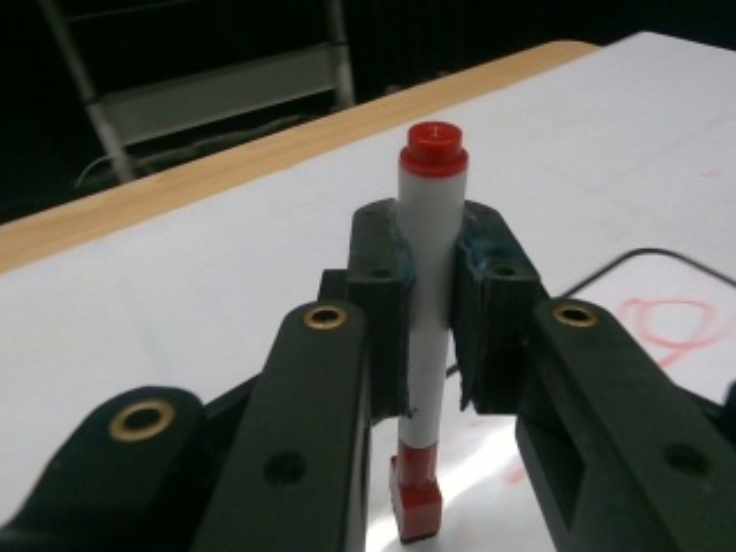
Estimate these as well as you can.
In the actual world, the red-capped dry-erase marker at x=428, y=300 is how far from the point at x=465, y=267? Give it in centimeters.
It's about 1.3 cm.
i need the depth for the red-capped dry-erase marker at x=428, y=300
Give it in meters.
Close to 0.101 m.
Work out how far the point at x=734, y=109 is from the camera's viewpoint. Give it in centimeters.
The camera is 34.5 cm from the point at x=734, y=109.
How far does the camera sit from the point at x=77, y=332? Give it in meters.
0.236 m or so.
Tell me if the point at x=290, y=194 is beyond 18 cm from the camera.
yes
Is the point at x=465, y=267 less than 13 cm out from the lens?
yes
